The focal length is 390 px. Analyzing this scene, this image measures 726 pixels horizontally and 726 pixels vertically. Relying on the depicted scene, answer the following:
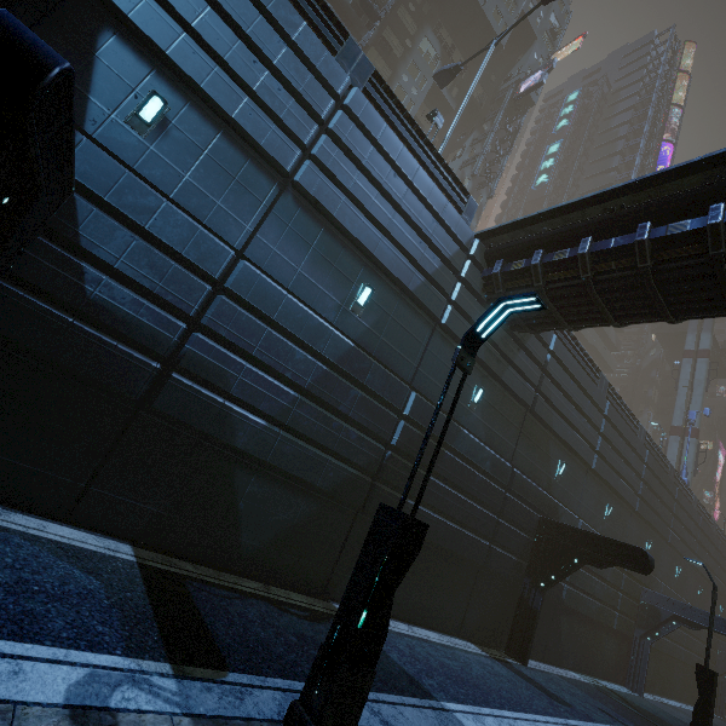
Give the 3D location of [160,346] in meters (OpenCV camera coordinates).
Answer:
(-3.89, -0.31, 7.33)

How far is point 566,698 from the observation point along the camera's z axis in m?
11.6

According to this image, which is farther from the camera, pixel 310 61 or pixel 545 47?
pixel 545 47

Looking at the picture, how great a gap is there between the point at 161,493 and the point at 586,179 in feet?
207

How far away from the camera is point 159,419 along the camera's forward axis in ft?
24.6

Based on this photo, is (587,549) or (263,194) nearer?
(263,194)

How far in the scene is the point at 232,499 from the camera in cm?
835

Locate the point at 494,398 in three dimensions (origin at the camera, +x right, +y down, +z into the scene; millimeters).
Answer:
(4728, 1293, 14097)

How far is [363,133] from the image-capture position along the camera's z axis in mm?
10535

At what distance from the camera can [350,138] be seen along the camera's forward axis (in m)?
10.1

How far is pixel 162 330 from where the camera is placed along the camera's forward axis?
7363 mm

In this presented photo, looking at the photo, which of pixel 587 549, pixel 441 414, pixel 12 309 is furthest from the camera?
pixel 587 549

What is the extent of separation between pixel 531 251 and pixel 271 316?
8451 millimetres

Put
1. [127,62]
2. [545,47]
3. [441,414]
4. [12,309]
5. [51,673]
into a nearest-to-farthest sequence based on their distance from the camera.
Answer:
[51,673] → [12,309] → [127,62] → [441,414] → [545,47]

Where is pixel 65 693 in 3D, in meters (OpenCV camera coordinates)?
(-2.51, 2.80, 3.24)

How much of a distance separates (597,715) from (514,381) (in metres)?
10.0

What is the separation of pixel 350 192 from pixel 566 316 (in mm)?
7727

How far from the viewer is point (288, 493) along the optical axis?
30.0 ft

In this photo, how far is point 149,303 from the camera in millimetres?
7281

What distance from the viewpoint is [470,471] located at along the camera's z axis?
12883 mm

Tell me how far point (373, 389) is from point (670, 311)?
27.0 ft

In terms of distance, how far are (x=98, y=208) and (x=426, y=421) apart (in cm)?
938

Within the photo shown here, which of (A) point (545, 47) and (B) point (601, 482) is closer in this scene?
(B) point (601, 482)
